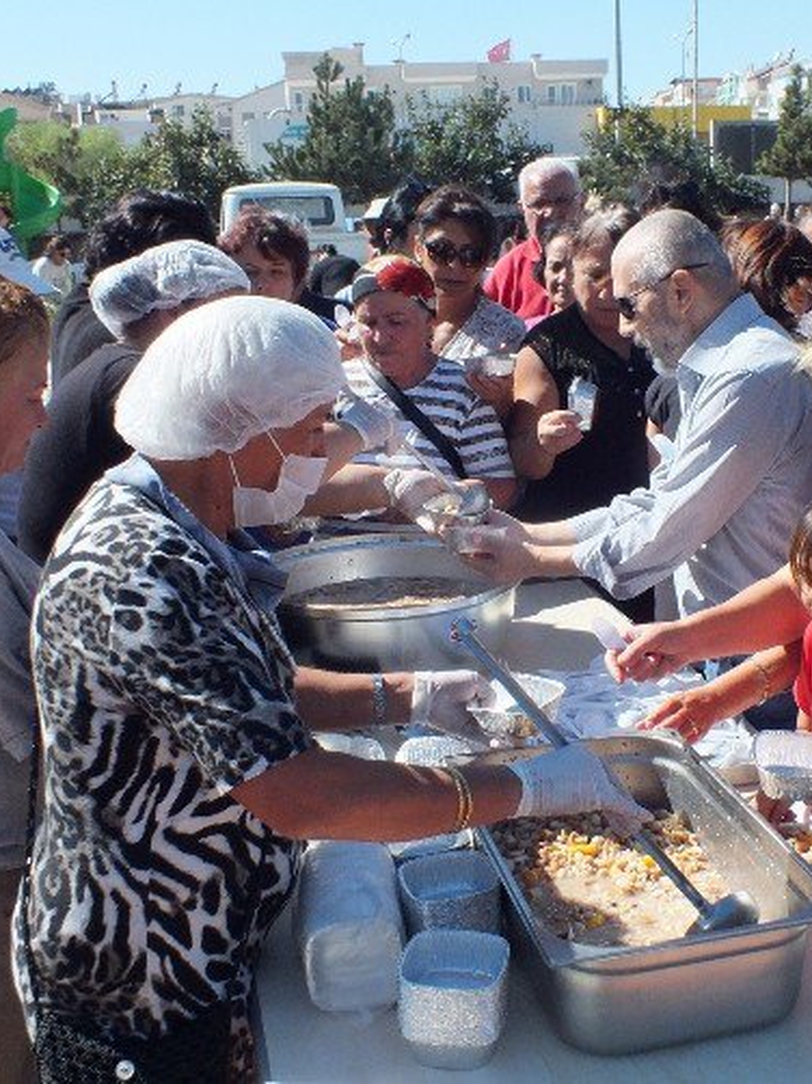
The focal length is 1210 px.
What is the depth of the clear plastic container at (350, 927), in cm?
146.2
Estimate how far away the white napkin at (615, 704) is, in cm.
238.1
